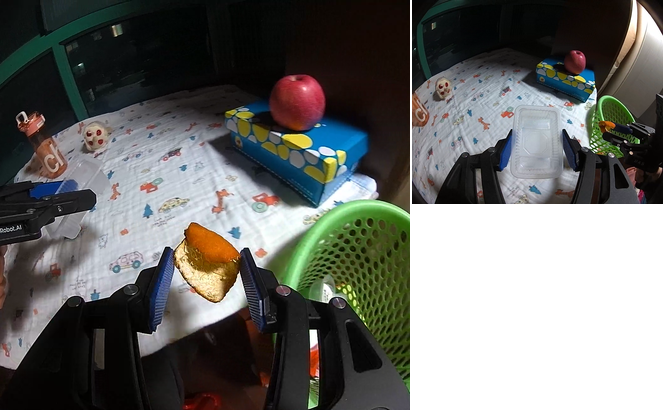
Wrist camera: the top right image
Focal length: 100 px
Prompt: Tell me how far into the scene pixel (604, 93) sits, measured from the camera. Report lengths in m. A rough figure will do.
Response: Approx. 0.77 meters

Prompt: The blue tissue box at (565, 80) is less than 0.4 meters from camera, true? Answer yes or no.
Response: Yes

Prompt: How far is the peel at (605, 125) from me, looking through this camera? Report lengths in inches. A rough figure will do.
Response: Approx. 6 inches

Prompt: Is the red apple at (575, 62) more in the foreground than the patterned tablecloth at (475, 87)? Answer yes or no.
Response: Yes

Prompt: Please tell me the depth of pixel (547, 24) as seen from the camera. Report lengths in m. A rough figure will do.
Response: Approx. 0.43 meters

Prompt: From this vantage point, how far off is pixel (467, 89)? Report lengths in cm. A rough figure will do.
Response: Approx. 32 centimeters

